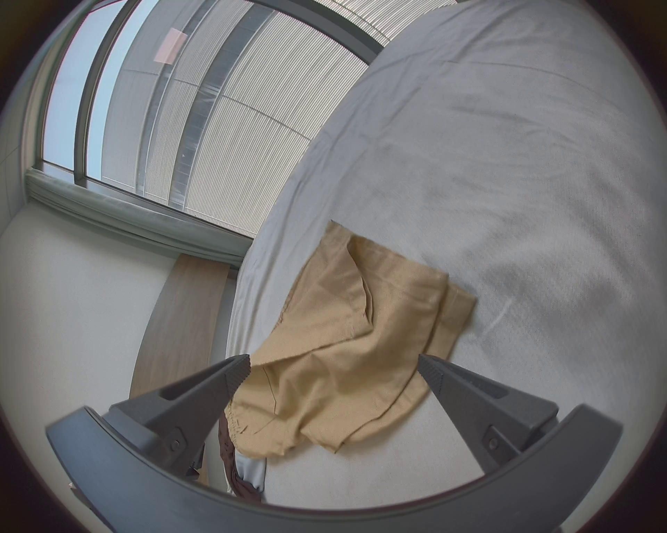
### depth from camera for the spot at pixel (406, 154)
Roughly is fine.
20 cm

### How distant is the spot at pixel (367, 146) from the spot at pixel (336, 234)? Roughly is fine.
18 cm

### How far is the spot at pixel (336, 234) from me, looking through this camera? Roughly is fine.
27 cm

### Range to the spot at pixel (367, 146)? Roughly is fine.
28 cm

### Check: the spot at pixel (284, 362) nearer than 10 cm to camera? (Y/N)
N

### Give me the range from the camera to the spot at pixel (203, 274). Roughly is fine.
109 cm

